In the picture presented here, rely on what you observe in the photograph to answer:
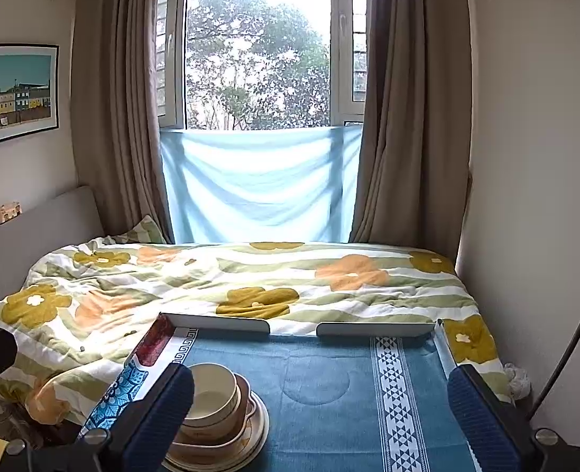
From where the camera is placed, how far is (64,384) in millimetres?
715

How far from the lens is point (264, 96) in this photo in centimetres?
172.6

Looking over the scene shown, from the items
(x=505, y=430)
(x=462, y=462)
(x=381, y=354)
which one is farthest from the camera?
(x=381, y=354)

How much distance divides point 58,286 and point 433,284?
1.530 m

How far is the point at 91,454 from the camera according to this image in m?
0.062

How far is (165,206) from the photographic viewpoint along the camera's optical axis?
1.844 meters

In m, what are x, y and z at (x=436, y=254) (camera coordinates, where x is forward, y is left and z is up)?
(1.477, -0.716, -0.079)

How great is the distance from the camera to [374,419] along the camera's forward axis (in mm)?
455

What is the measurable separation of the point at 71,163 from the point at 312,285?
5.352 ft

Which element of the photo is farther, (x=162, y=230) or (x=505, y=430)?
(x=162, y=230)

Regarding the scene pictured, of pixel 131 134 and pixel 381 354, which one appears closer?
pixel 381 354

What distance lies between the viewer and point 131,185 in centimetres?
175.5

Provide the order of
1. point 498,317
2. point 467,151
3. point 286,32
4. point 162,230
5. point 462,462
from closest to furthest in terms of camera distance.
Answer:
point 462,462 → point 498,317 → point 467,151 → point 286,32 → point 162,230

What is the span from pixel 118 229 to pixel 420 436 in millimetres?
1934

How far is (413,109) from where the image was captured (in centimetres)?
144.3

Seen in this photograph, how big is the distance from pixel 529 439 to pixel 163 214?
198.9 cm

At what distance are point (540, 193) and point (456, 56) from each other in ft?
2.847

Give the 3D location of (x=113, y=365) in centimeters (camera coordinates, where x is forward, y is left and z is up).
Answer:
(78.3, 51.6, -35.0)

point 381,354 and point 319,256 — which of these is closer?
point 381,354

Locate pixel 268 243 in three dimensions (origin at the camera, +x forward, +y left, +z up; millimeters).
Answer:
(1575, 105, -34)

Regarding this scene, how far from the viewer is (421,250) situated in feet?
5.126

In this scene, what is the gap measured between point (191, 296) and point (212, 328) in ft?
1.670

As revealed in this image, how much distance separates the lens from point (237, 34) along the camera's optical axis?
1.635 metres
